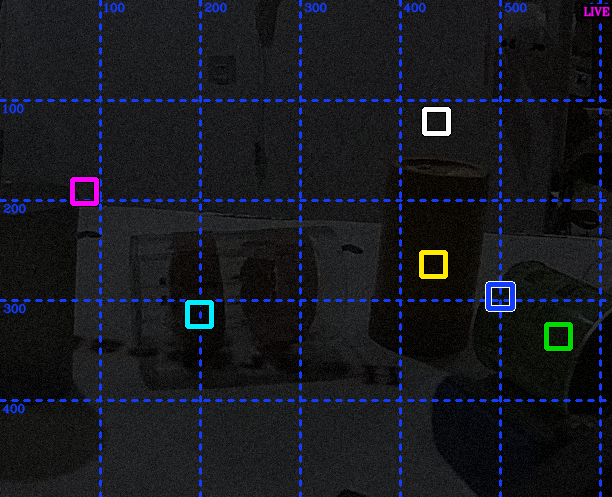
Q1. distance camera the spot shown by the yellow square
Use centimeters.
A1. 43.1 centimeters

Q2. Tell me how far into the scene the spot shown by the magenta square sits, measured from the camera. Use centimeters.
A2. 135.7 centimeters

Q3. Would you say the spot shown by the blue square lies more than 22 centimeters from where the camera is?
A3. Yep

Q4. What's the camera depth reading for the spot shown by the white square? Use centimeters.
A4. 127.7 centimeters

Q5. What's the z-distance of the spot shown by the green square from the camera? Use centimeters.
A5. 34.6 centimeters

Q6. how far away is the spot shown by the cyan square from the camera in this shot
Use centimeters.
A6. 39.5 centimeters

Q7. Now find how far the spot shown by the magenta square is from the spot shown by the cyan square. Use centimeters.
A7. 104.7 centimeters

